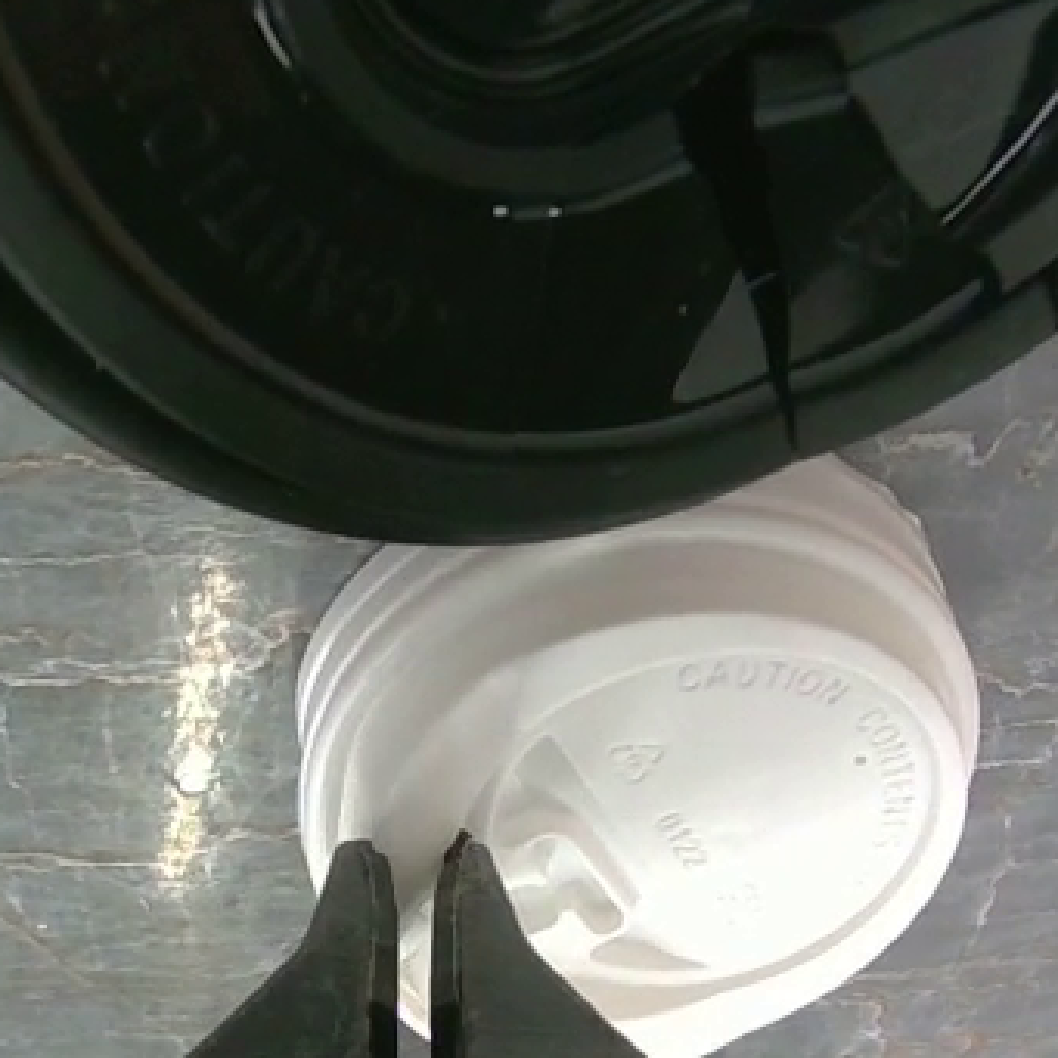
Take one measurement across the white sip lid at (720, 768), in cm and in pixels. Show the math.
Real size ≈ 8.5 cm
Edges: (308, 854), (980, 714)
Size in the image = √((980 - 308)² + (854 - 714)²) = 686 px
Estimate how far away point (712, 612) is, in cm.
12.6
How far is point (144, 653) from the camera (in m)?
0.155
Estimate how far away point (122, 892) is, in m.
0.190
